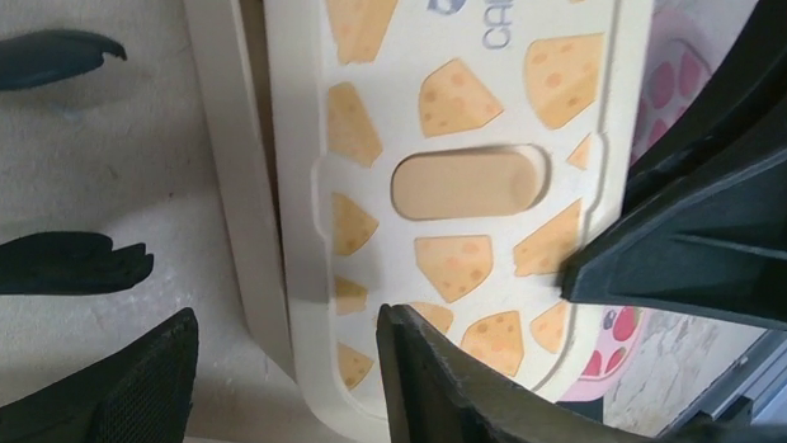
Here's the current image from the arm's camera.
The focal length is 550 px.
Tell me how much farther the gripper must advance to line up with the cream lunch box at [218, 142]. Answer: ~0.059 meters
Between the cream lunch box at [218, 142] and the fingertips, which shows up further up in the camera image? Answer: The cream lunch box at [218, 142]
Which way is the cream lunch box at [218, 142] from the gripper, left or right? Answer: Left
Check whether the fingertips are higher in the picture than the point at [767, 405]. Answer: Yes
